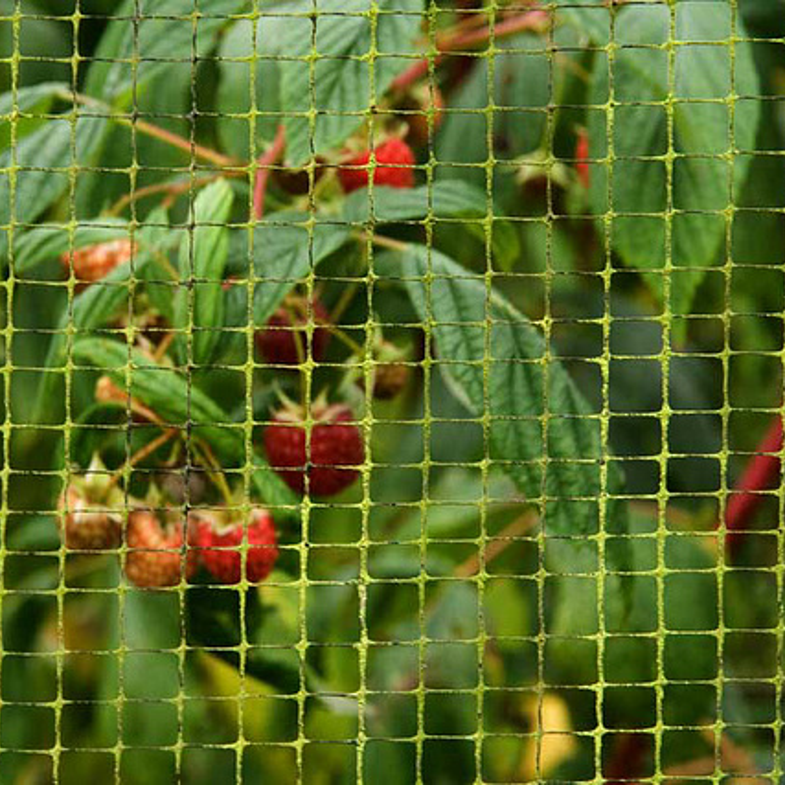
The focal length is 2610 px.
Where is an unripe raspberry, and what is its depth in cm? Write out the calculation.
Pixel: (155, 552)
Edge pixels: (135, 510), (171, 585)
Size in pixels = sqrt((171 - 135)**2 + (585 - 510)**2) = 83 px
Actual size ~ 1.6 cm
Depth = focal length * actual size / size in pixels = 2610 * 1.6 / 83 = 50.3 cm
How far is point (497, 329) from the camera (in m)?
0.496
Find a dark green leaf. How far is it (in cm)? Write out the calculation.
Pixel: (510, 388)
Edge pixels: (414, 245), (598, 528)
Size in pixels = sqrt((598 - 414)**2 + (528 - 245)**2) = 338 px
Actual size ~ 6.4 cm
Depth = focal length * actual size / size in pixels = 2610 * 6.4 / 338 = 49.4 cm
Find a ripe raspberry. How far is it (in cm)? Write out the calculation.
Pixel: (320, 449)
Edge pixels: (263, 436), (363, 460)
Size in pixels = sqrt((363 - 263)**2 + (460 - 436)**2) = 103 px
Actual size ~ 1.9 cm
Depth = focal length * actual size / size in pixels = 2610 * 1.9 / 103 = 48.1 cm
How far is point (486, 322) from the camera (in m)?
0.486
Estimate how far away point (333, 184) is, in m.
0.519
